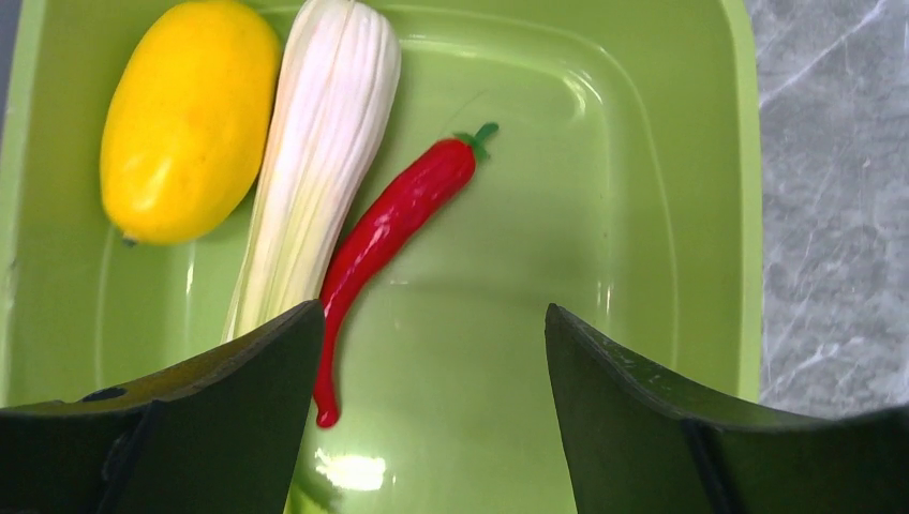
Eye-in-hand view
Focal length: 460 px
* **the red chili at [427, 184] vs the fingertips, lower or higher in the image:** higher
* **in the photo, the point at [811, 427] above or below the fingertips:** below
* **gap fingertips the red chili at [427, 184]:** 90 mm
